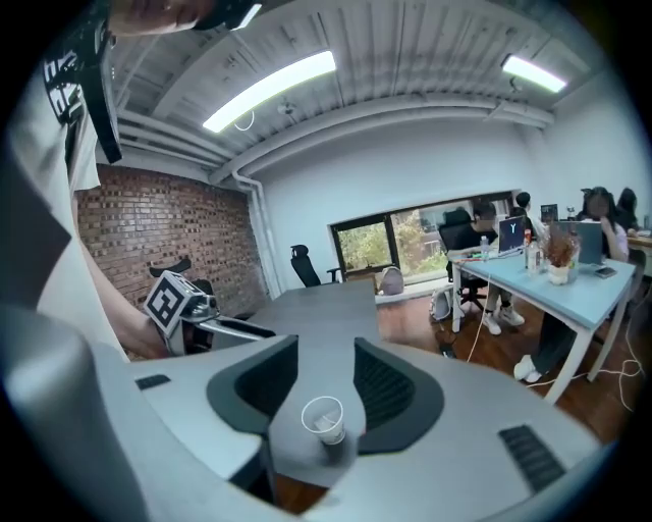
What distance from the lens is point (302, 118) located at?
1.614 metres

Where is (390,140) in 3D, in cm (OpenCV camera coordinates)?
(86.8, -166.5, 170.5)

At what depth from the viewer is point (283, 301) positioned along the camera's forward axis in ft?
3.413

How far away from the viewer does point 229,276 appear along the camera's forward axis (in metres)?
1.827

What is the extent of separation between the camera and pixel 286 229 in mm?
2258

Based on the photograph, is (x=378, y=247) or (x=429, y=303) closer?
(x=429, y=303)

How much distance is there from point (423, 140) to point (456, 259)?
1817mm

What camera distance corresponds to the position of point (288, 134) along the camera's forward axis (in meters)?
1.386

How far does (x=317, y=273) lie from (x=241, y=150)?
7.398 ft

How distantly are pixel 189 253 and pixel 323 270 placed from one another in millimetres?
1720

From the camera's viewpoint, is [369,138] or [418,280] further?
[418,280]

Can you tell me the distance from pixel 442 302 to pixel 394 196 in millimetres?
1415

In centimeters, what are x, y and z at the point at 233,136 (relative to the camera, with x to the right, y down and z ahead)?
(-123.2, -165.2, 150.7)

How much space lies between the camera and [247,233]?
2.278m

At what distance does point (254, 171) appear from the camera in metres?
1.760

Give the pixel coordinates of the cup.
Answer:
(326, 419)

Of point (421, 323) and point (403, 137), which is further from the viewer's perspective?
point (403, 137)

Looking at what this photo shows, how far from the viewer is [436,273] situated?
2031 millimetres
